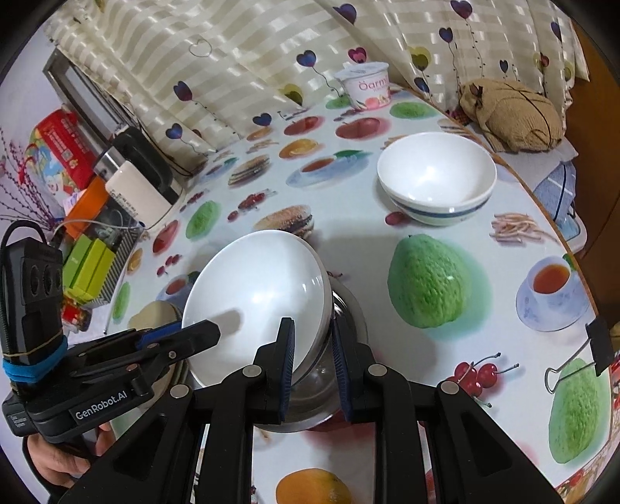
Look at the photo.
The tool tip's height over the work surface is 70 mm.
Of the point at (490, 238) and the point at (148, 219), the point at (490, 238) is lower.
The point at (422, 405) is 103 mm above the work surface.
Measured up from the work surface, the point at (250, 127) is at 20 mm.
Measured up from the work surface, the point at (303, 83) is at 70 mm.
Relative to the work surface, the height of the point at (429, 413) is 100 mm.
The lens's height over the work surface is 188 mm.
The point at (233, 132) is 29 mm above the work surface.
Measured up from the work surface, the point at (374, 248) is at 0 mm.
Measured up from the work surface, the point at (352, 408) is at 109 mm.
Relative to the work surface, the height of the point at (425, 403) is 102 mm.
